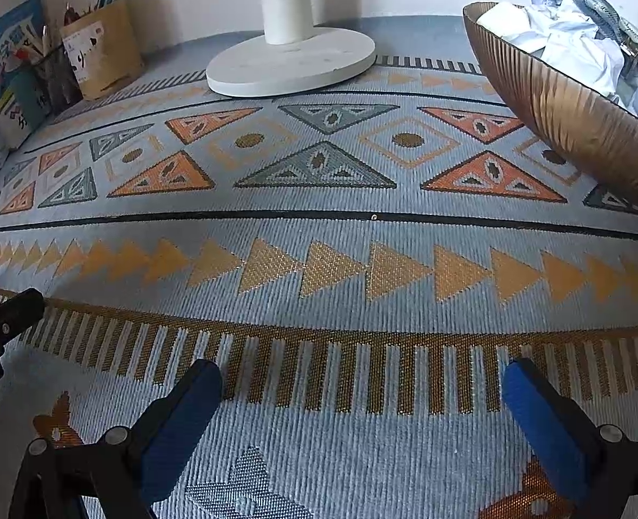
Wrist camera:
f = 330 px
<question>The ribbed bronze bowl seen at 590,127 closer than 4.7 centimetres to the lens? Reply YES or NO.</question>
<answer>NO</answer>
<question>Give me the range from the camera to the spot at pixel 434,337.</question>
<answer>11.6 centimetres</answer>
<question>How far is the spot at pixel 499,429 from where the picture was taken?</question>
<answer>9.2 centimetres</answer>
